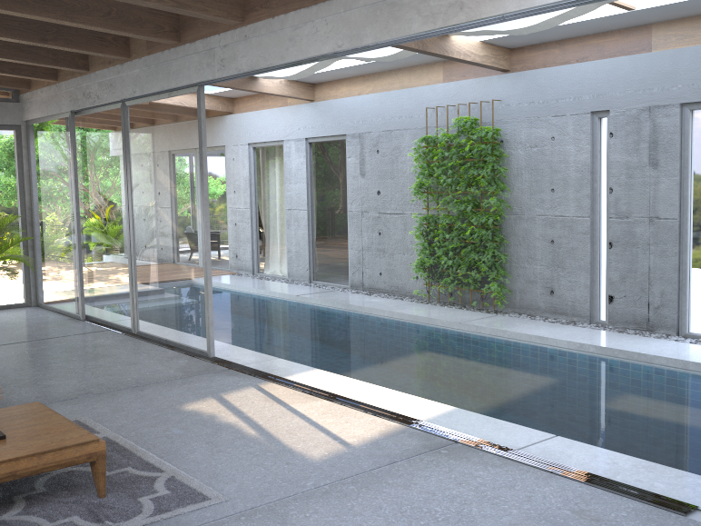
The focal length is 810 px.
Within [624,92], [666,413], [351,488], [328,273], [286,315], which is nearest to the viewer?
[351,488]

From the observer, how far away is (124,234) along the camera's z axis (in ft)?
31.6

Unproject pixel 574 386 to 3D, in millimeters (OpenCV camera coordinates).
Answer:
(1950, 1075, 7007)

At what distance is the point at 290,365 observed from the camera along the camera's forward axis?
7803mm

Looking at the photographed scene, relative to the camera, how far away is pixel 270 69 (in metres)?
6.89

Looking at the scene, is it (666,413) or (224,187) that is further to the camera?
(224,187)

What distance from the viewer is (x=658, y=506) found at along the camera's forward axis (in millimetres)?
4287

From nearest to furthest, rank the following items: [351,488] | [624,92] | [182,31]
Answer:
[351,488]
[182,31]
[624,92]

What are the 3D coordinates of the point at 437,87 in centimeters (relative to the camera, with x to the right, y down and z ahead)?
(120, -243, 1112)

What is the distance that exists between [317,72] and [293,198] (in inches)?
97.9

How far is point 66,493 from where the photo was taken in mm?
4661

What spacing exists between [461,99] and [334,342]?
389 cm

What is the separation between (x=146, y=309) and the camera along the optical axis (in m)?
9.33

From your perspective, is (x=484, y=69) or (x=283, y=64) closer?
(x=283, y=64)

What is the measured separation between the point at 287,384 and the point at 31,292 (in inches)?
260

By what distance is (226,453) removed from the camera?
5.31m

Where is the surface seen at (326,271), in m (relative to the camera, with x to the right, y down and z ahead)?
(-0.41, 0.14, 13.59)

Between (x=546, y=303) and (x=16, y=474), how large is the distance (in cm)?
710

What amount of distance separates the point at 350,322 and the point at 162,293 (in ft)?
8.40

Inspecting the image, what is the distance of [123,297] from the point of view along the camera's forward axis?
9802 millimetres

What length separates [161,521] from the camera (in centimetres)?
428

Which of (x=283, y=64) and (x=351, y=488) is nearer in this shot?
(x=351, y=488)

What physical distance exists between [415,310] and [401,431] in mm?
5159
